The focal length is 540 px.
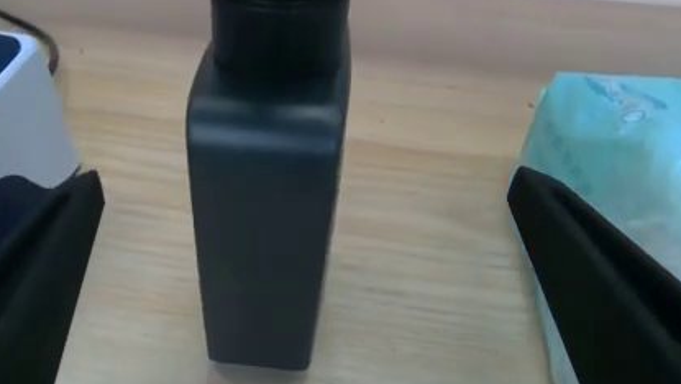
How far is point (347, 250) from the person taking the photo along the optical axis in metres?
0.220

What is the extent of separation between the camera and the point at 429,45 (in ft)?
1.185

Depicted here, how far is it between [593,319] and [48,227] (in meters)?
0.100

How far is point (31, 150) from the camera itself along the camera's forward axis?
0.190 m

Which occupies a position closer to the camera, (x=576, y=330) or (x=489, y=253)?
(x=576, y=330)

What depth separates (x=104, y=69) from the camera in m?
0.302

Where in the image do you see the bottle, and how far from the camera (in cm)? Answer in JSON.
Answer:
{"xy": [271, 194], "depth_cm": 11.2}

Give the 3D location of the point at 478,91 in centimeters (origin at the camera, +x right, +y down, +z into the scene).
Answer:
(7.8, -5.8, 32.4)

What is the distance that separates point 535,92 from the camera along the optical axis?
32.8cm

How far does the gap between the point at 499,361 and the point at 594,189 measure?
0.214 feet

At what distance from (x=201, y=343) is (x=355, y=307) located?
0.190ft

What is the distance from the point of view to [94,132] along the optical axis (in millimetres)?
260

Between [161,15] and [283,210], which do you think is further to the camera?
[161,15]

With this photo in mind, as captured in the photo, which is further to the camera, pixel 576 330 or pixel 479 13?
pixel 479 13

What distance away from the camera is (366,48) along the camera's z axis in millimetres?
351

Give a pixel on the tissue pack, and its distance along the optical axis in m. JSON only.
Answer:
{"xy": [667, 225], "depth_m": 0.149}

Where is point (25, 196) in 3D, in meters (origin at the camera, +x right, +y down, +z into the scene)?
(-0.121, 0.002, 0.191)

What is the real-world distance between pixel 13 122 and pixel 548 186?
172mm

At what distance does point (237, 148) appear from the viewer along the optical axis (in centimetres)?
10.4
